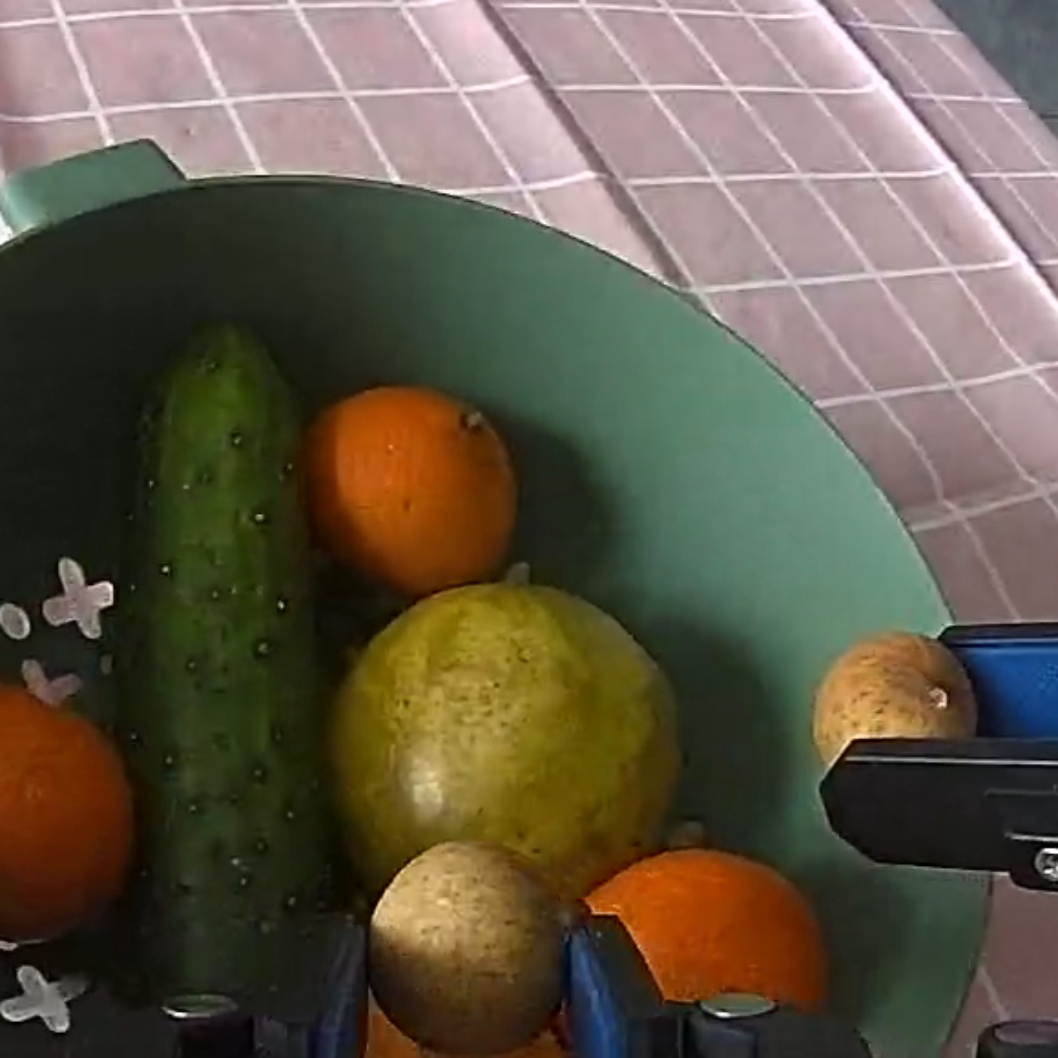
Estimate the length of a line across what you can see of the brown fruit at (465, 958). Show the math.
Actual size: about 2.2 cm
Edge pixels: (423, 1043), (514, 861)
Apparent size = sqrt((514 - 423)^2 + (1043 - 861)^2) = 203 px
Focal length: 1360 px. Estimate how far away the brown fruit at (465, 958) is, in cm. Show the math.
Distance = focal length * actual size / apparent size = 1360 * 2.2 / 203 = 14.7 cm
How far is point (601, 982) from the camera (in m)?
0.123
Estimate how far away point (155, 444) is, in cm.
23.3
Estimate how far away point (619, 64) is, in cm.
43.6
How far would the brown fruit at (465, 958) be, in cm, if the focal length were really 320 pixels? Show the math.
Distance = focal length * actual size / apparent size = 320 * 2.2 / 203 = 3.5 cm
